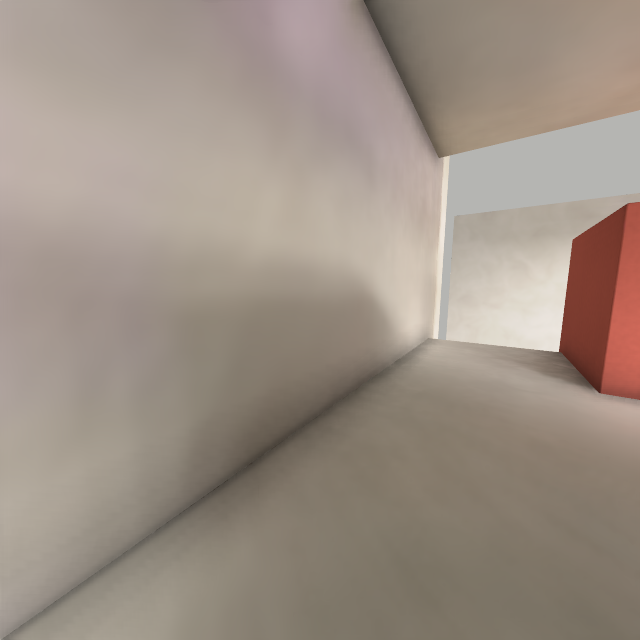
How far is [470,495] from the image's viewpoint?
0.14 metres

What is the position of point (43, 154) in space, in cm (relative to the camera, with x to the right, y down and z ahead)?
(-8.8, -5.2, 8.5)

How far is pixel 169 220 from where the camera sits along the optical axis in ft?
0.39

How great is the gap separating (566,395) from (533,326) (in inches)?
203.22

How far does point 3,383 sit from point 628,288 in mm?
448

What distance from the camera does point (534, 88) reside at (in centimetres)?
35.0

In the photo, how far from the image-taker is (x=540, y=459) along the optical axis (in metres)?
0.18

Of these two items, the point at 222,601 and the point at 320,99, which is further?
the point at 320,99

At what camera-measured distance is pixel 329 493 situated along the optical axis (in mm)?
146

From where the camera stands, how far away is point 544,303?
166.41 inches

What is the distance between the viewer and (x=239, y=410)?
159mm

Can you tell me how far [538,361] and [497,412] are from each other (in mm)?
241

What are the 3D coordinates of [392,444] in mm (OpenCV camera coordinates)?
(52, 89, 191)

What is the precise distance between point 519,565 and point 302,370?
150 millimetres

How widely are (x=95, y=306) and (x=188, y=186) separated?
0.07 meters

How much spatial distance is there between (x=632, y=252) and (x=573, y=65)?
0.777 feet

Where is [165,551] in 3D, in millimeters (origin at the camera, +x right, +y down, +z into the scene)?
(-66, 98, 114)

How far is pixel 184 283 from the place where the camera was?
0.412ft

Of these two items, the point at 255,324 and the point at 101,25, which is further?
the point at 255,324

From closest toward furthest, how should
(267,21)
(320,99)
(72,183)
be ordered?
(72,183), (267,21), (320,99)

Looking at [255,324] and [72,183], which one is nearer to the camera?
[72,183]

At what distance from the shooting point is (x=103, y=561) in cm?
10.7

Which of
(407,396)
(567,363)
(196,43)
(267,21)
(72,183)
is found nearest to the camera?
(72,183)
